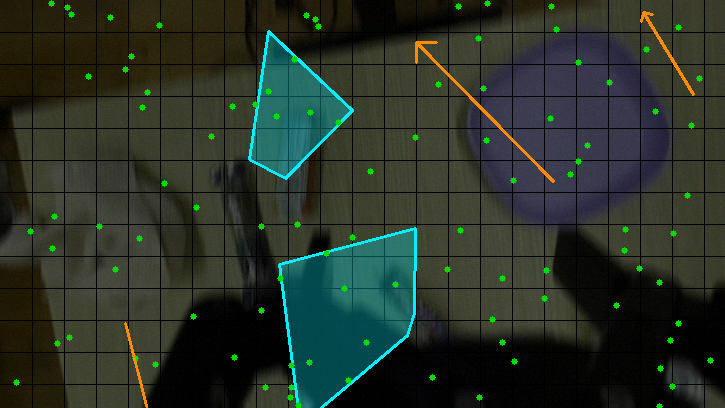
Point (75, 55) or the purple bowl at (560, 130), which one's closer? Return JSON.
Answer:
{"answer": "purple bowl at (560, 130)"}
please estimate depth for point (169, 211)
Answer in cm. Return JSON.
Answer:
{"answer_cm": 48.7}
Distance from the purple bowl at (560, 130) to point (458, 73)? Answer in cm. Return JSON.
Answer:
{"answer_cm": 12.8}
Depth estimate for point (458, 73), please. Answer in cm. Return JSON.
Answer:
{"answer_cm": 46.6}
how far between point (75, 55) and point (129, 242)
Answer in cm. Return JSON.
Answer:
{"answer_cm": 114.5}
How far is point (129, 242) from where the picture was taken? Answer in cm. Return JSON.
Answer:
{"answer_cm": 46.6}
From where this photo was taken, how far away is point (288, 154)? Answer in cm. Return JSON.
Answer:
{"answer_cm": 46.7}
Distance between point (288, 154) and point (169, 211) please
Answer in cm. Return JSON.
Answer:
{"answer_cm": 15.9}
